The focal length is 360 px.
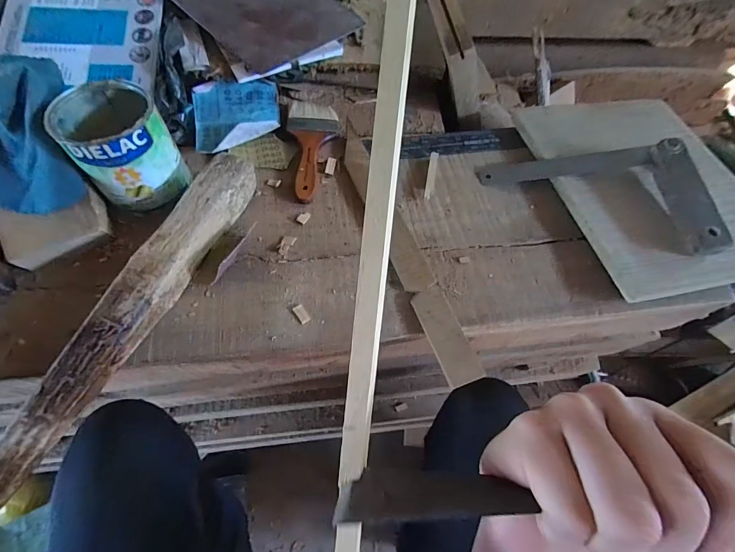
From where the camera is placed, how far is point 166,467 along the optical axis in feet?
1.280

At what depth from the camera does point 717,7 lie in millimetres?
870

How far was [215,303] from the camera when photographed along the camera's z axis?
1.280ft

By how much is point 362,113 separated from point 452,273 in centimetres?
30.2

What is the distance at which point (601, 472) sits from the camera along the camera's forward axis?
13.3cm

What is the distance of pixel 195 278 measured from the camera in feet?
1.308

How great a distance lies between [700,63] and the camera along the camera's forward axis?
38.35 inches

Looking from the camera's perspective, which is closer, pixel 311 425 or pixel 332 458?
pixel 311 425

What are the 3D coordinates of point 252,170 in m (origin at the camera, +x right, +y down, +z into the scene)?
(-0.135, -0.123, 0.421)

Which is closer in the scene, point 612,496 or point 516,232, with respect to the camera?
point 612,496

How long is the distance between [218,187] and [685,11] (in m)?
1.162

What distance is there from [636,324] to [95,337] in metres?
0.613

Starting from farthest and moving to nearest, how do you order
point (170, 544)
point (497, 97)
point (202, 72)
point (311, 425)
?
point (497, 97)
point (311, 425)
point (202, 72)
point (170, 544)

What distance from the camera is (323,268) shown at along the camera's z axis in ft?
1.354

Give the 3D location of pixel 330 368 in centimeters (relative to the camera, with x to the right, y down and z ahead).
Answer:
(-4.9, 12.3, 48.1)

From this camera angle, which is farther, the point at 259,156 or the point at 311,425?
the point at 311,425

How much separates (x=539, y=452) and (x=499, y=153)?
0.450 m

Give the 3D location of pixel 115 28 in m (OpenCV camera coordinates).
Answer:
(-0.352, -0.345, 0.505)

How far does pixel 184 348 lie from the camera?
1.196ft

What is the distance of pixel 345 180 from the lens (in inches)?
18.75

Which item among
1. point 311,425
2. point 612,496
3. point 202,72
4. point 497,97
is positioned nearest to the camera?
point 612,496

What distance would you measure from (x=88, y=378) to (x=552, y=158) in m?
0.574

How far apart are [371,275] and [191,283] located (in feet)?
1.008
